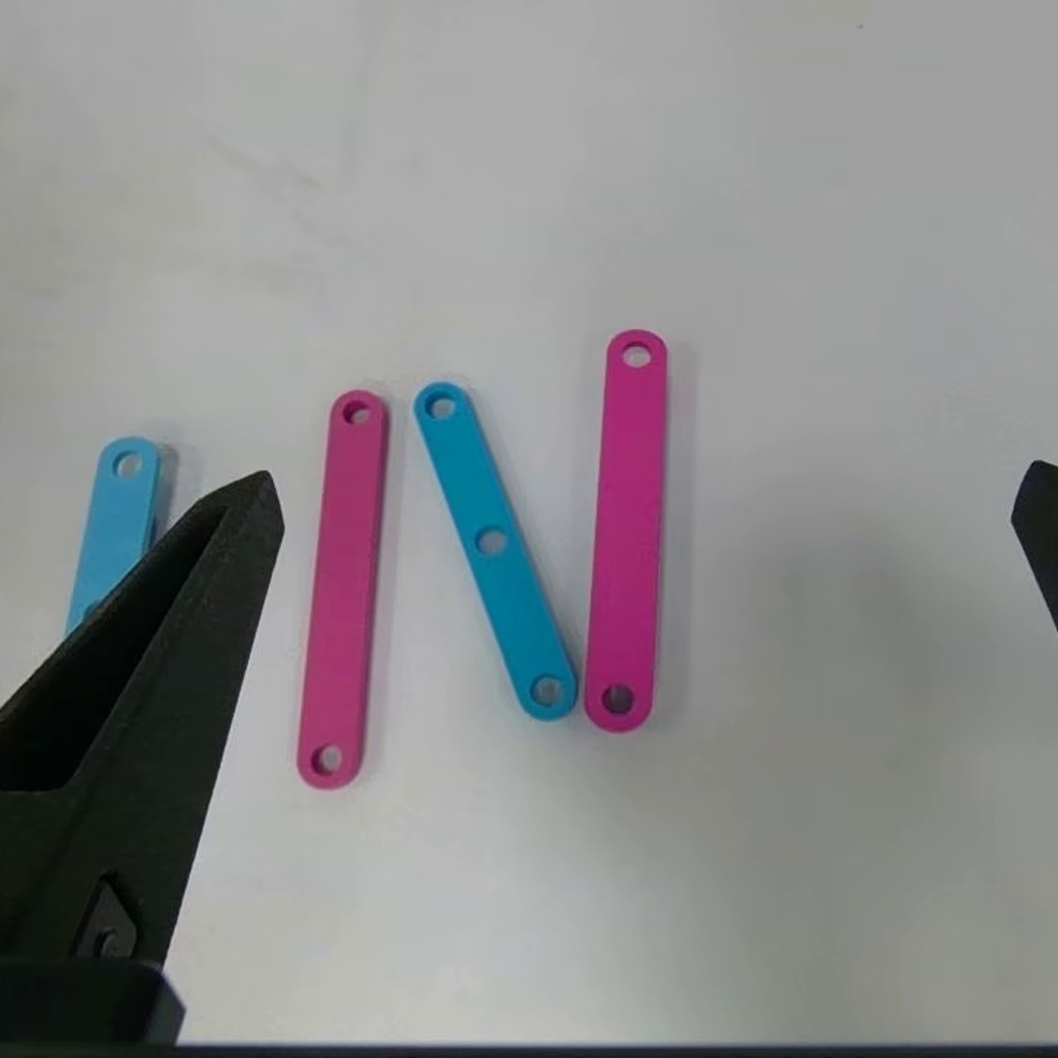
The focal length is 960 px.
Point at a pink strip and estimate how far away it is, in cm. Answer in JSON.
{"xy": [362, 420], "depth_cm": 32.2}
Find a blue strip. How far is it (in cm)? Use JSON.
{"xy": [538, 663], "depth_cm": 28.4}
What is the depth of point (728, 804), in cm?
27.3
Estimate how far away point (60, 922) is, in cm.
7.2
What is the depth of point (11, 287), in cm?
34.9
